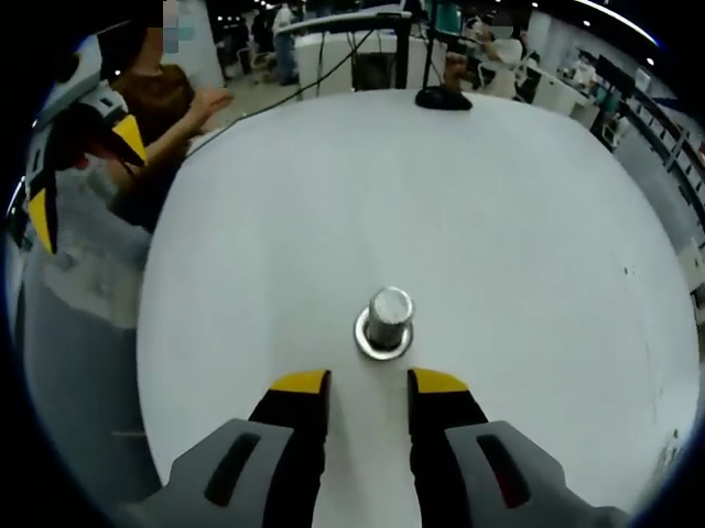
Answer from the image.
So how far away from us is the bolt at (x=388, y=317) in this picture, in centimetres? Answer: About 9cm.
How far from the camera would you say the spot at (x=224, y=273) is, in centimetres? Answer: About 18cm.
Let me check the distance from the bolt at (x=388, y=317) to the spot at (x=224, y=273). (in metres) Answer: About 0.16m.
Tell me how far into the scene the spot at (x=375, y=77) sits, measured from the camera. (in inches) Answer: About 61in.
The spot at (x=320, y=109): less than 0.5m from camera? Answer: Yes.
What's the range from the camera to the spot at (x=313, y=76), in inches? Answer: About 51in.
